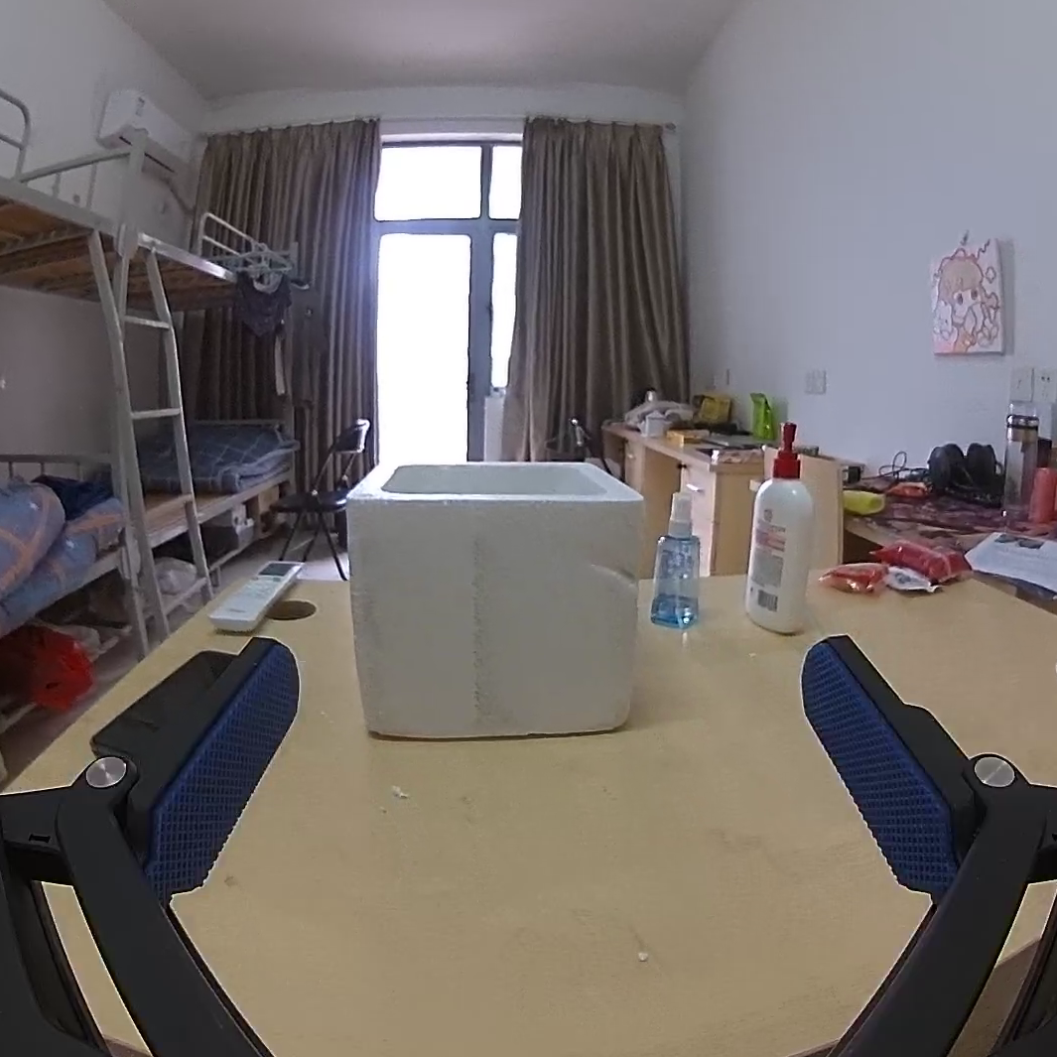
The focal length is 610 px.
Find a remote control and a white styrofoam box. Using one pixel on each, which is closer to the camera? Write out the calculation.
Remote control: pixel (237, 611), depth ≈ 51.1 cm
White styrofoam box: pixel (491, 576), depth ≈ 35.4 cm
Depths: 35.4 < 51.1
Closer to the camera: white styrofoam box
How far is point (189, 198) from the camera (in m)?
3.404
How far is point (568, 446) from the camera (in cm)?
360.3
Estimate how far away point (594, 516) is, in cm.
35.9
